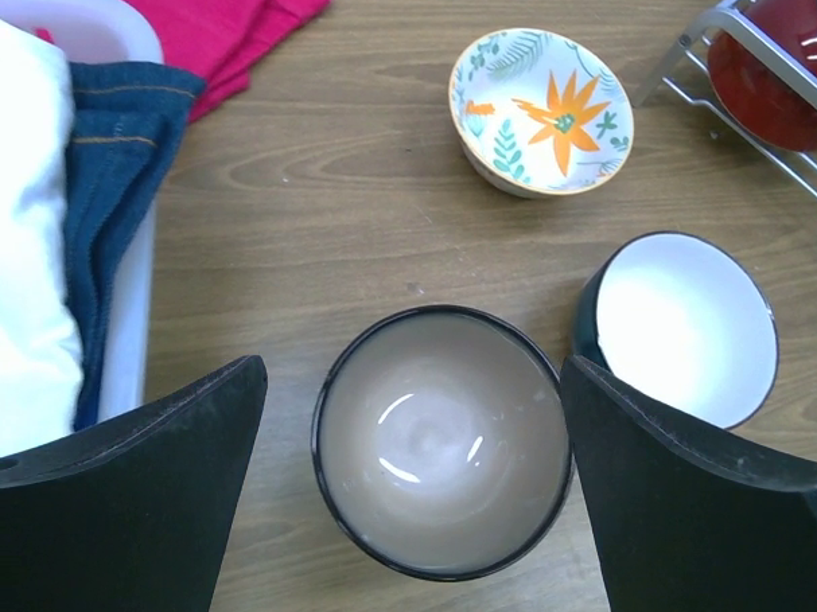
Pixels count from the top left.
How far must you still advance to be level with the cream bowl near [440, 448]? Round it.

0.05 meters

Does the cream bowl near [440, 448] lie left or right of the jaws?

Right

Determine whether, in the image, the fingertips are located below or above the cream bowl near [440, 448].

Above

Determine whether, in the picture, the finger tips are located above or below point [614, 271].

Below

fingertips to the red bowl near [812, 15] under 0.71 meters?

Yes

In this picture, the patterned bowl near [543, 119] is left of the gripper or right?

Right

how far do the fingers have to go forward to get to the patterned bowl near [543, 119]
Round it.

0.25 meters

